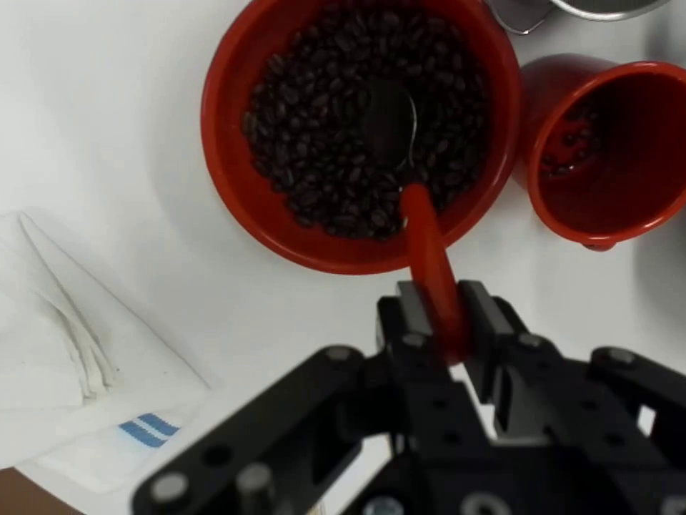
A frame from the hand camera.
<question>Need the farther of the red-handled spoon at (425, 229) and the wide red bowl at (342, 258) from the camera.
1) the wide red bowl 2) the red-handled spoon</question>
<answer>1</answer>
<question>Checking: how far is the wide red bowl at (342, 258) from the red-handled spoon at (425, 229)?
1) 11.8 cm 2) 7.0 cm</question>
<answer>1</answer>
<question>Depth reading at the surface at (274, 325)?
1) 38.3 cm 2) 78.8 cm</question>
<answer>1</answer>
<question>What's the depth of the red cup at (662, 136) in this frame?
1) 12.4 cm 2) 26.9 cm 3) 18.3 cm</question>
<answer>2</answer>
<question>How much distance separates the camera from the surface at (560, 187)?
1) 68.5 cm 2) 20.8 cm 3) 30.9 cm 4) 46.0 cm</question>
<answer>3</answer>
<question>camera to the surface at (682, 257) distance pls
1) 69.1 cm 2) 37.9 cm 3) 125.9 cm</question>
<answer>2</answer>
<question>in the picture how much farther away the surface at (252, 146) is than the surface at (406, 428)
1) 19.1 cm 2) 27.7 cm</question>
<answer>1</answer>
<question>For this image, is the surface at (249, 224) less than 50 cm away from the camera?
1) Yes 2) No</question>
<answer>1</answer>
